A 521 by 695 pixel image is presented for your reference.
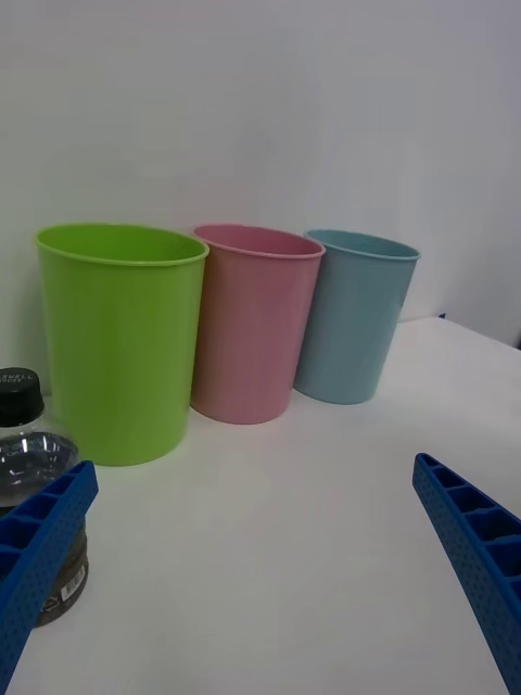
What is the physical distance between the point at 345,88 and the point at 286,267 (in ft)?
1.066

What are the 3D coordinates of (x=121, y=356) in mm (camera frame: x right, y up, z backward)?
(-128, -6, -395)

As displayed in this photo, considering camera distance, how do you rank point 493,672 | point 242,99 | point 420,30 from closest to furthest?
1. point 493,672
2. point 242,99
3. point 420,30

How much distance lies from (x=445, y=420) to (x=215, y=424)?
0.342 meters

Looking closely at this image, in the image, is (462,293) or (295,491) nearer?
(295,491)

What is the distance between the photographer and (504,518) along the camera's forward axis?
0.376 ft

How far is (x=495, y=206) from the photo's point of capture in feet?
3.208

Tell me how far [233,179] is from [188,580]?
0.468 meters

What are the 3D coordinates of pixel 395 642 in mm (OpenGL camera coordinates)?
(100, -215, -310)

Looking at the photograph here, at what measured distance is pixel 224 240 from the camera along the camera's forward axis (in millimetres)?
571

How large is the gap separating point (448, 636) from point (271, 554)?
5.78 inches

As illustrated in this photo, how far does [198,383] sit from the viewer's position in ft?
1.805

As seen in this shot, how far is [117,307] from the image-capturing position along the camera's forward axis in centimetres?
37.2

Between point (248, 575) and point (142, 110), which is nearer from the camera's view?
point (248, 575)

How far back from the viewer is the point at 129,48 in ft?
1.420

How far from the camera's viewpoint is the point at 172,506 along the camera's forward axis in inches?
16.22

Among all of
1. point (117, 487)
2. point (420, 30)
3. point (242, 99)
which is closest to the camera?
point (117, 487)

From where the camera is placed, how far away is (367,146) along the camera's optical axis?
674 mm

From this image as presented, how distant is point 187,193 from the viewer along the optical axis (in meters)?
0.534

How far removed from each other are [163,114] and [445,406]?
571 mm

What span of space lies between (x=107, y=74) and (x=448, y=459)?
585 millimetres

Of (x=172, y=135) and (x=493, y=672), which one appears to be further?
(x=172, y=135)

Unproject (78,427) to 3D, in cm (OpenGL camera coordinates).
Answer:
(-18.4, -7.9, -43.4)
